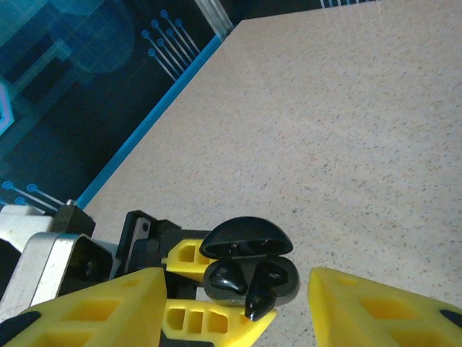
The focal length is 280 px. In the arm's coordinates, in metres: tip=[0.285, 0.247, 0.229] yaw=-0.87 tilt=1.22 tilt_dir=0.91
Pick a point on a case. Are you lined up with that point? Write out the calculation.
Case: pixel (285, 278)
Spot straight below the gripper: below the image
Error right in the image ≈ 0.001 m
Error up in the image ≈ 0.016 m
Image right, in the arm's axes = (cos(yaw), sin(yaw)) = (cos(-0.87), sin(-0.87)) = (0.645, -0.764)
Image up, in the arm's axes = (-sin(yaw), cos(yaw)) = (0.764, 0.645)
Move = error right × image right + error up × image up = 0.001 × (0.645, -0.764) + 0.016 × (0.764, 0.645) = (0.013, 0.010) m
New position = tip + move = (0.285, 0.247) + (0.013, 0.010) = (0.298, 0.257) m
Distance to move = √(0.013² + 0.010²) = 0.016 m
Lined up (within 0.02 m)? 0.016 < 0.02, so yes
